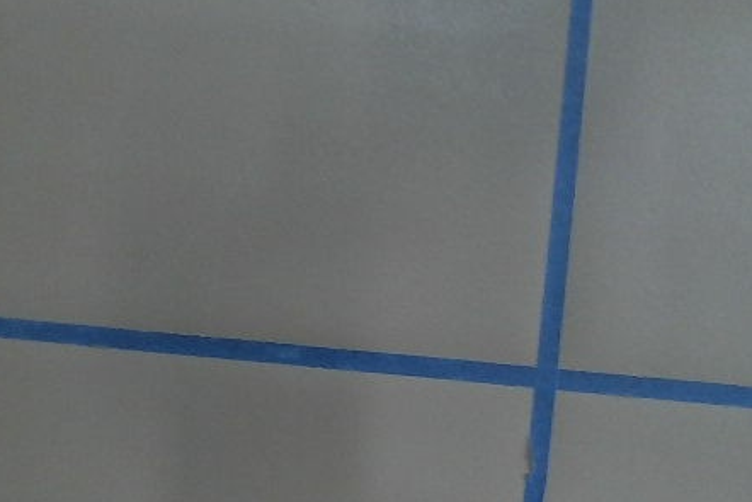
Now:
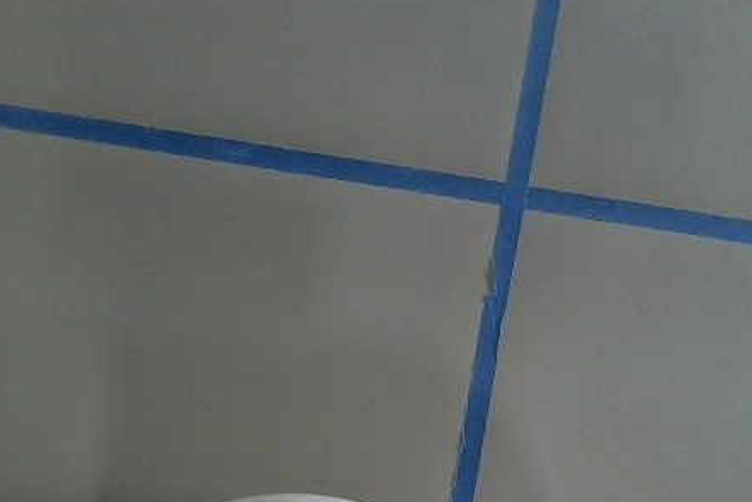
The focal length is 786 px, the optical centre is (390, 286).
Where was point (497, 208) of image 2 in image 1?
[531, 391]
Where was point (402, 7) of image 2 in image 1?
[429, 215]
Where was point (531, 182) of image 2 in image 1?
[561, 365]
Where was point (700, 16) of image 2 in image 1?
[701, 206]
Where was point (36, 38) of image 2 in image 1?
[100, 262]
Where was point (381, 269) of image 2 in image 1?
[426, 455]
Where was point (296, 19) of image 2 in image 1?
[335, 231]
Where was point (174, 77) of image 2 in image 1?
[226, 290]
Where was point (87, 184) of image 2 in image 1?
[150, 392]
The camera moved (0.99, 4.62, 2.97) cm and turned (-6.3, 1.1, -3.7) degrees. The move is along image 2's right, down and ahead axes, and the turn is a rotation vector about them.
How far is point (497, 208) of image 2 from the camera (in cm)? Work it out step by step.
Same point in image 1: (531, 391)
Lens distortion: small
Without the rotation = (531, 391) rotated by (6.3, -1.1, 3.7) degrees = (510, 312)
Shift in y = 312 − 208 = 104 px
Pixels from centre = 312 − 286 = 26 px
Depth = (focal length × move down − pixels from centre × move ahead) / shift = (786 × 4.62 − 26 × 2.97) / 104 = (3631.32 − 77.22) / 104 = 3554.1 / 104 = 34.2 cm
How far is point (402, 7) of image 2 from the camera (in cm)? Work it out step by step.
Same point in image 1: (429, 215)
Lens distortion: small
Without the rotation = (429, 215) rotated by (6.3, -1.1, 3.7) degrees = (422, 129)
Shift in y = 129 − 7 = 122 px
Pixels from centre = 129 − 286 = -157 px
Depth = (focal length × move down − pixels from centre × move ahead) / shift = (786 × 4.62 − (-157) × 2.97) / 122 = (3631.32 − (-466.29)) / 122 = 4097.61 / 122 = 33.6 cm
